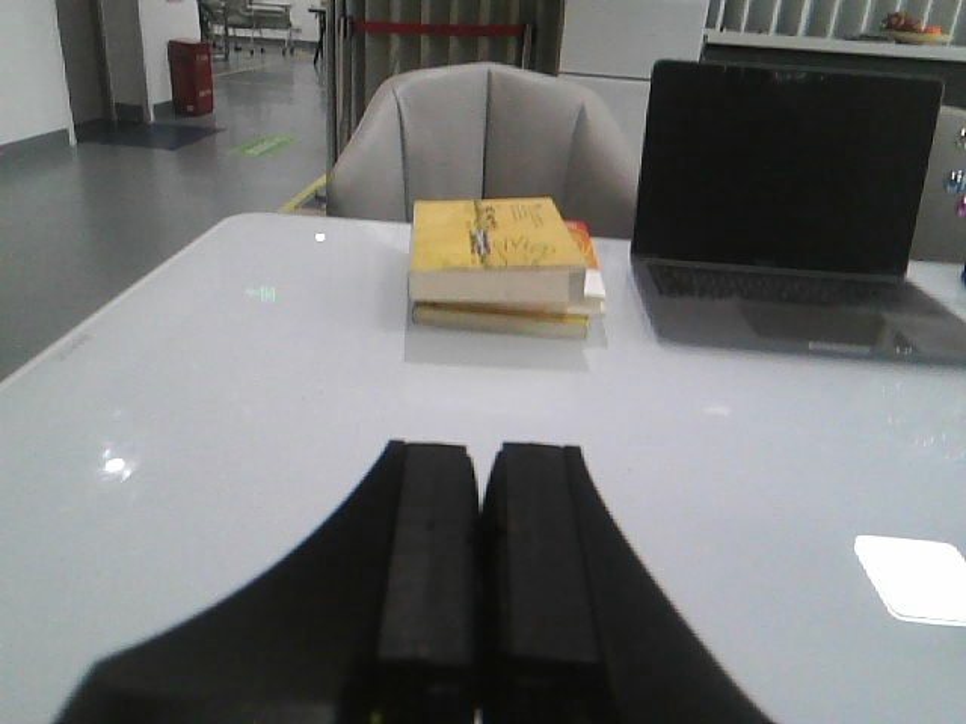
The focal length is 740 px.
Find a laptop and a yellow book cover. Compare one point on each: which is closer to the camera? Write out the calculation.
Laptop: pixel (782, 174), depth: about 79.0 cm
Yellow book cover: pixel (491, 249), depth: about 64.5 cm
Depths: 64.5 < 79.0
Closer: yellow book cover
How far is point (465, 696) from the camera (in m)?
0.069
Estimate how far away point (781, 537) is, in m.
0.411
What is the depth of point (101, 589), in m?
0.348
